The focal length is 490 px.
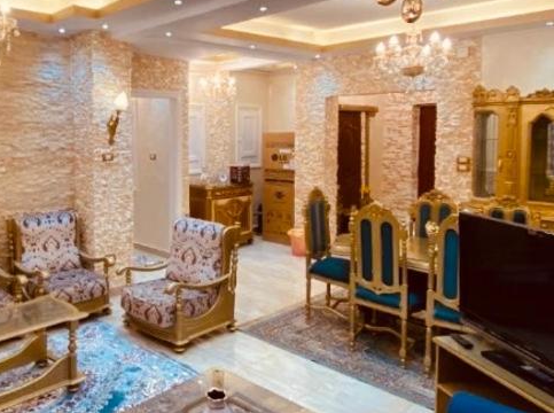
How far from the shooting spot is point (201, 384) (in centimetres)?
255

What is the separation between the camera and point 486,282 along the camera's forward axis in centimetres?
273

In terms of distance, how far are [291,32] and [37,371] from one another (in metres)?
4.28

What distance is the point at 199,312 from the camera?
148 inches

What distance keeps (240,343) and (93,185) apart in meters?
1.92

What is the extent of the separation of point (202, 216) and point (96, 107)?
2490 millimetres

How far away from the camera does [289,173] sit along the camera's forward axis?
7153 millimetres

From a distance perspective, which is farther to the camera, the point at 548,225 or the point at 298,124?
the point at 298,124

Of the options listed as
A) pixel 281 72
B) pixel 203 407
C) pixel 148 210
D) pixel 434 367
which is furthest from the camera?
pixel 281 72

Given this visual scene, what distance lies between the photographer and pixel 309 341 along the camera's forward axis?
3993 mm

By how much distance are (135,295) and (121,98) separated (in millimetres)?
1868

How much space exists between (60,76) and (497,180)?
4.27m

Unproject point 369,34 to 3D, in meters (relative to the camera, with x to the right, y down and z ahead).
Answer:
(0.95, -1.90, 5.54)

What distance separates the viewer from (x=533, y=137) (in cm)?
507

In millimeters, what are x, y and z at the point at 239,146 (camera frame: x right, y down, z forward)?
(-631, -935, 7397)

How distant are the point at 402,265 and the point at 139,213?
12.7ft

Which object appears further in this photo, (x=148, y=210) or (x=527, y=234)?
(x=148, y=210)

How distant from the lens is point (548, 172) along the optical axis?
509 centimetres

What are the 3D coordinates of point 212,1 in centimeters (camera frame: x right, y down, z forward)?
(-49, -154, 349)

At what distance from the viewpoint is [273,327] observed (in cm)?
421

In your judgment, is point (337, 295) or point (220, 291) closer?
point (220, 291)

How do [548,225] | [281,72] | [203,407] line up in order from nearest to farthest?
[203,407] → [548,225] → [281,72]

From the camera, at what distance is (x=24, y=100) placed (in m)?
3.97
